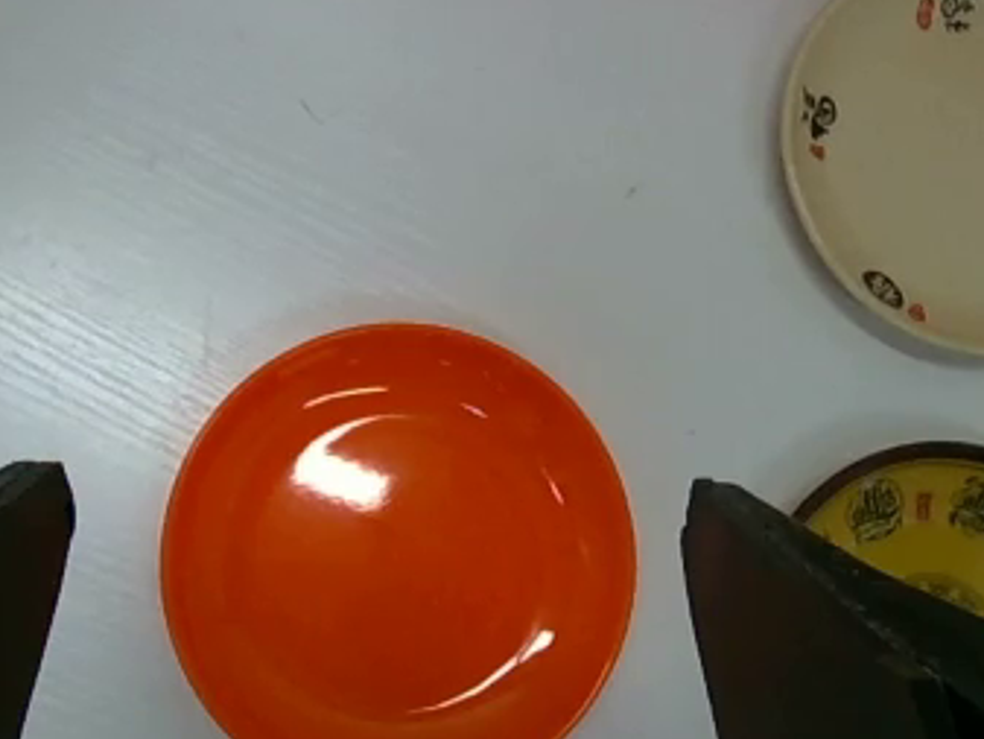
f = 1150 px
Moving sideways at a steady speed, the cream plate near <976, 147> would exit the picture quickest by heading which way, left or right?
A. left
B. right
B
For the cream plate near <976, 147> to come early in a sideways sweep across the picture, which side should the sweep start on, right or left?
A. left
B. right
B
